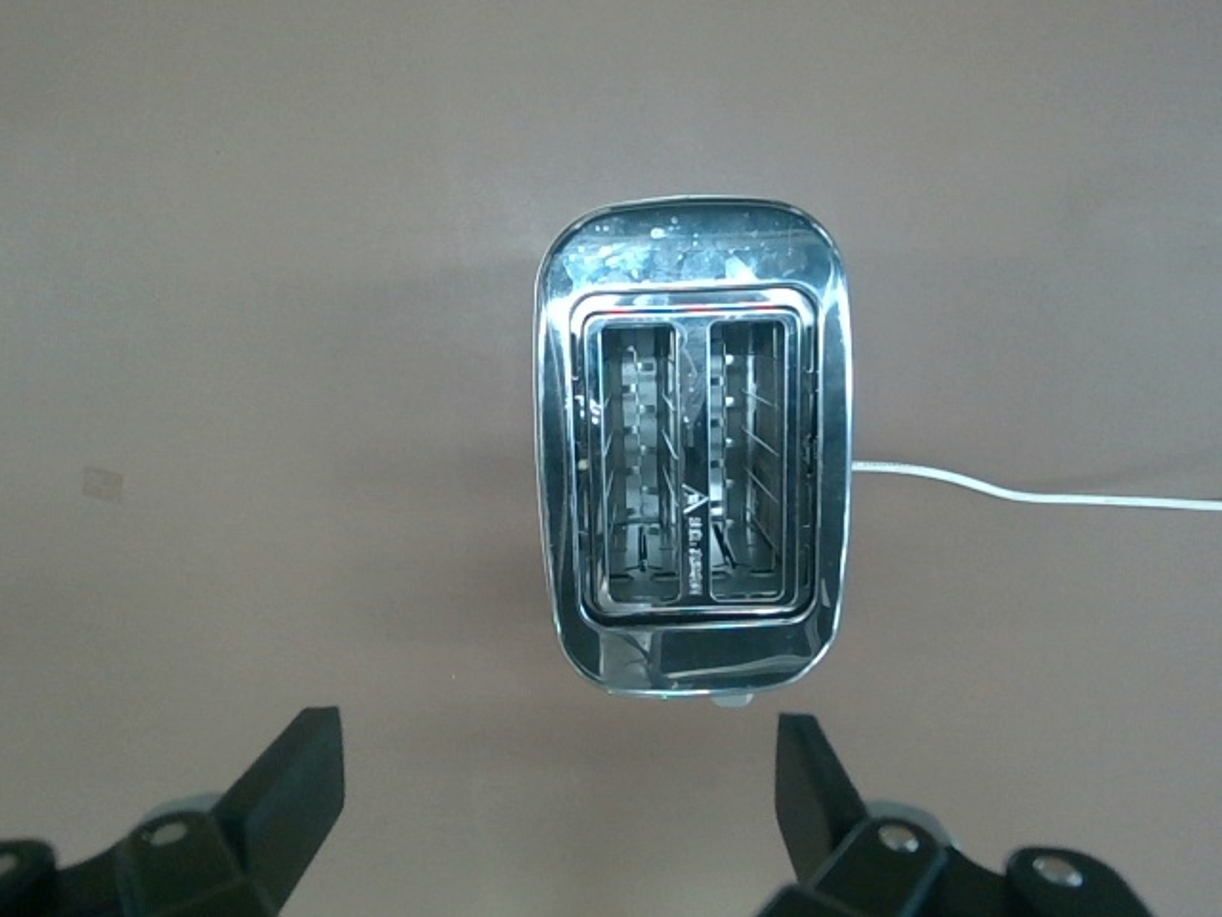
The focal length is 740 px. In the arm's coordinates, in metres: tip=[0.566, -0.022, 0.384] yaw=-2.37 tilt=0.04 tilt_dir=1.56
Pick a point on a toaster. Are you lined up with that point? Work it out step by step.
Toaster: at (690, 470)
Where the gripper would land: (601, 520)
Error right in the image ≈ 0.044 m
Error up in the image ≈ 0.025 m
Image right, in the arm's axes = (cos(yaw), sin(yaw)) = (cos(-2.37), sin(-2.37)) = (-0.717, -0.697)
Image up, in the arm's axes = (-sin(yaw), cos(yaw)) = (0.697, -0.717)
Move = error right × image right + error up × image up = 0.044 × (-0.717, -0.697) + 0.025 × (0.697, -0.717) = (-0.014, -0.049) m
Goal = tip + move = (0.566, -0.022) + (-0.014, -0.049) = (0.552, -0.071) m
Length of the move = √((-0.014)² + (-0.049)²) = 0.051 m
Lined up (within 0.02 m)? 0.051 ≥ 0.02, so no
